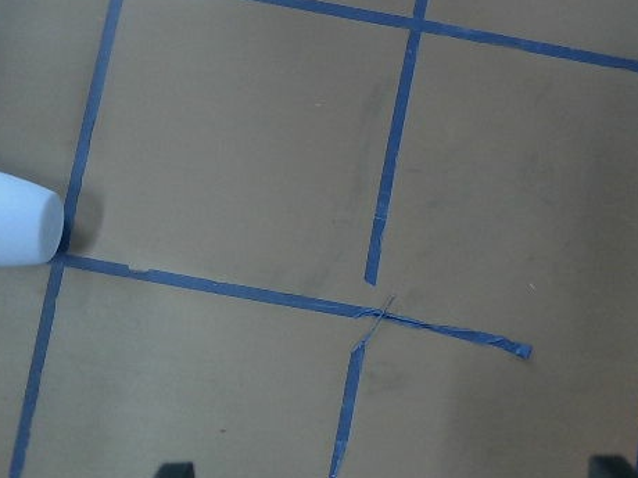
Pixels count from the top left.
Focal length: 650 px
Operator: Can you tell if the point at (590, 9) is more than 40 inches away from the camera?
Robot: No
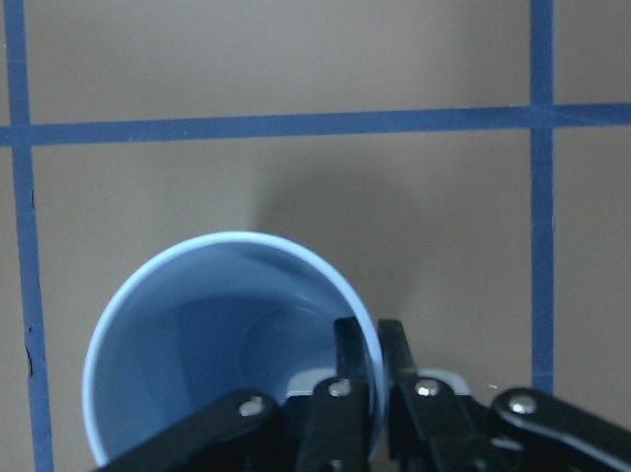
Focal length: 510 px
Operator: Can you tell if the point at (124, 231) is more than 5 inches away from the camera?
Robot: Yes
